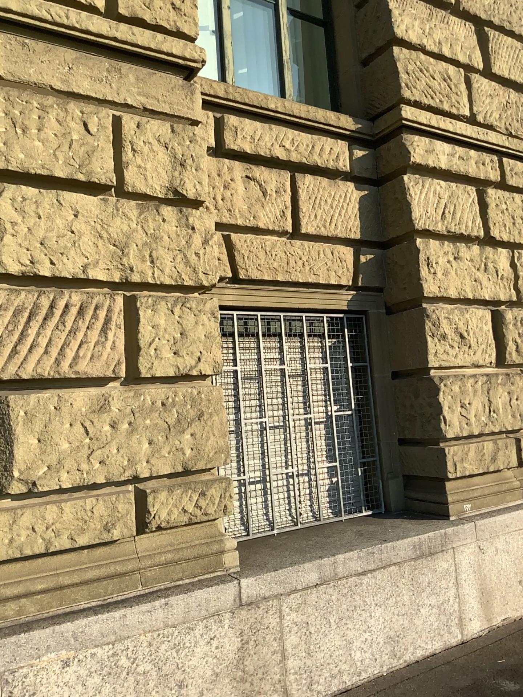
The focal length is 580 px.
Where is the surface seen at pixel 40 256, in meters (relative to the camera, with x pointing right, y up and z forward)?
(-1.06, 0.41, 2.81)

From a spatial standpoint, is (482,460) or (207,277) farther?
(482,460)

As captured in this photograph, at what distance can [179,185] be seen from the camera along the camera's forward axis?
331 centimetres

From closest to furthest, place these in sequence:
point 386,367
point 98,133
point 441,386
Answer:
point 98,133
point 441,386
point 386,367

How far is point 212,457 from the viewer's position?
3.12 metres

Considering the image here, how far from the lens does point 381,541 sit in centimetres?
362

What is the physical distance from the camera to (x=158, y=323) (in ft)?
10.1

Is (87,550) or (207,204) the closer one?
(87,550)

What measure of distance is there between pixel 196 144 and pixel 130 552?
2285 millimetres

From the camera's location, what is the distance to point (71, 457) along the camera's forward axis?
2.74 metres

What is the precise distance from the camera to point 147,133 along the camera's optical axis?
3250mm

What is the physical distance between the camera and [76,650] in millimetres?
2521

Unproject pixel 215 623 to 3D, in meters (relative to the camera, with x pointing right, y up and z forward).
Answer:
(-0.22, -1.40, 2.88)

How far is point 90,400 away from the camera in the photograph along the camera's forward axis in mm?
2801

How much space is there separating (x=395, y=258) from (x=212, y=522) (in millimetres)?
2452

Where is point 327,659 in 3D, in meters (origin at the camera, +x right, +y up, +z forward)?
(0.37, -1.75, 3.18)

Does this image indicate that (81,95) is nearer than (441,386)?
Yes

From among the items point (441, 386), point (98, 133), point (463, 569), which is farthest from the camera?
point (441, 386)

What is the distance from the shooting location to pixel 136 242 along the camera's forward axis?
3.08 meters

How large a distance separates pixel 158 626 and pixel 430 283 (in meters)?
2.95

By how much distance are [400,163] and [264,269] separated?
4.69 ft

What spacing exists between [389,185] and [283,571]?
291cm

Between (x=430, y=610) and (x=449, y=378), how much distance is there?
5.15ft
